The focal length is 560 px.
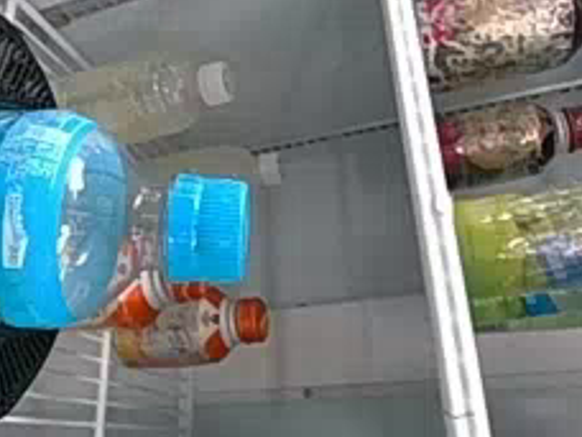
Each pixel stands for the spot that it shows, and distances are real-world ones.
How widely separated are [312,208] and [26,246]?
1.758 ft

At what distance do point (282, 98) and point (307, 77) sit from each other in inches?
1.66

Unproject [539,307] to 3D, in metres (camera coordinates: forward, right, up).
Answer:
(0.399, 0.170, -0.062)

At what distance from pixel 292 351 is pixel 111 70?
1.137 feet

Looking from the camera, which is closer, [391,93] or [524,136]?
[524,136]

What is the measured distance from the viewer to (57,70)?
461 millimetres

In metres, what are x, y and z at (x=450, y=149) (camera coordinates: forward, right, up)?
(0.480, 0.132, 0.058)

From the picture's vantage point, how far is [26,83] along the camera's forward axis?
0.529ft

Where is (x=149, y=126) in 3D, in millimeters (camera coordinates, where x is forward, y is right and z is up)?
(405, -106, 69)

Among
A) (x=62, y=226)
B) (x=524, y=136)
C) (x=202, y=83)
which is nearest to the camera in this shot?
(x=62, y=226)

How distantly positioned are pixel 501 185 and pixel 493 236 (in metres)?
0.276

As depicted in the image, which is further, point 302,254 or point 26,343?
point 302,254

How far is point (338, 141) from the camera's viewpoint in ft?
2.166

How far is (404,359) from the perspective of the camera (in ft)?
1.850

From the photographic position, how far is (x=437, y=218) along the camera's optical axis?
0.254 metres

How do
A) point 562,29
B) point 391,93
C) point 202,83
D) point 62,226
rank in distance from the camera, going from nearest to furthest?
point 62,226, point 562,29, point 202,83, point 391,93

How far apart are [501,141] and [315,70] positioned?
0.591 feet

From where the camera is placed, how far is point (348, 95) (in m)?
0.577

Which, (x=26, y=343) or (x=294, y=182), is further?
(x=294, y=182)

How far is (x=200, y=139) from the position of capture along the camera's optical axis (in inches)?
25.14

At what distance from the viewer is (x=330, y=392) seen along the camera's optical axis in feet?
1.894

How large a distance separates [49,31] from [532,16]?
1.184 feet

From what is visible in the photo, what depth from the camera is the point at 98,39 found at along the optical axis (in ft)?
1.545
